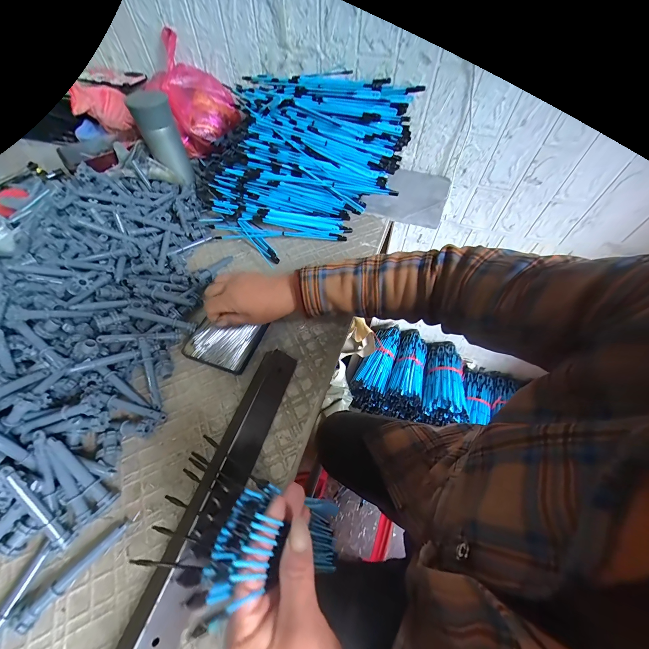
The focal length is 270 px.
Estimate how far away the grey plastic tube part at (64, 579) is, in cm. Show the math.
Endpoints: (14, 631), (126, 519)
Real span ≈ 14.8 cm
Span in the image = √((126 - 14)² + (631 - 519)²) = 158 px
Depth = focal length · real span / span in the image = 270 · 14.8 / 158 = 25.3 cm
